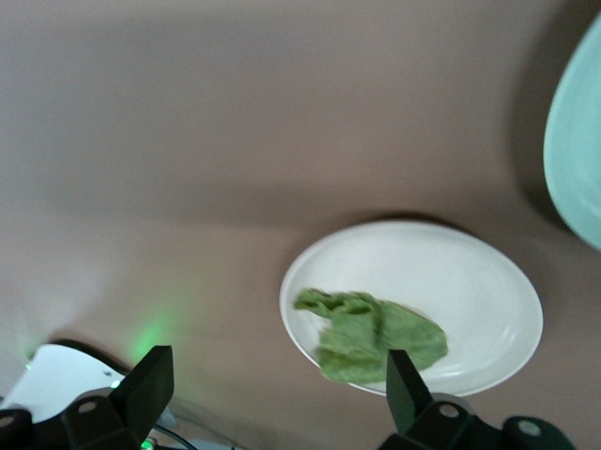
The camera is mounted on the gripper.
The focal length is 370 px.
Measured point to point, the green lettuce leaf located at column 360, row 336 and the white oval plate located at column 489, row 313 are ten centimetres apart.
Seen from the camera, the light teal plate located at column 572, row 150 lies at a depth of nineteen centimetres.
